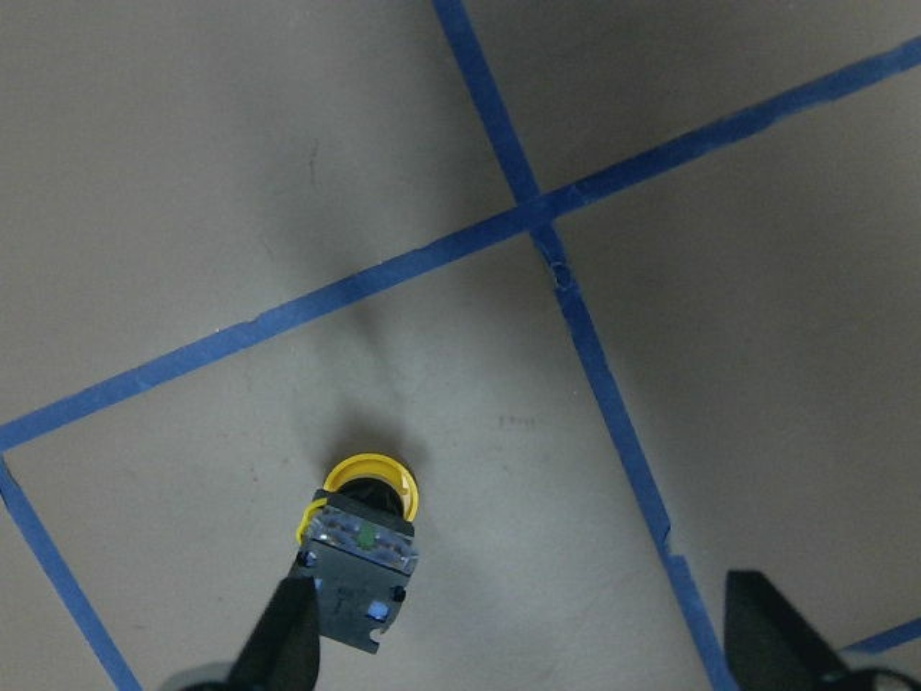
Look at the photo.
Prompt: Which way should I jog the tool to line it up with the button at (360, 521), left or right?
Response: left

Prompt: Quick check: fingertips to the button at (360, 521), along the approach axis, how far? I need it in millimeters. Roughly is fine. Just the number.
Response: 58

